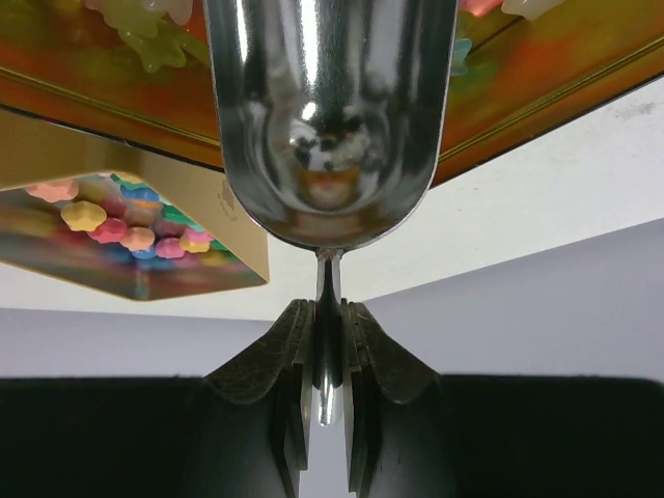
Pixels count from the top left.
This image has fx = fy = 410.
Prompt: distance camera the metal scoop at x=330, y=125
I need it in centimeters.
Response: 12

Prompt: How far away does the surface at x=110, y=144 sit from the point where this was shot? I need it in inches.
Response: 6

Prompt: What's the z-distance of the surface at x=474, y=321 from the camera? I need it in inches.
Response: 22

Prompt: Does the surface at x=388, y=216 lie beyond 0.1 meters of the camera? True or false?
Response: True

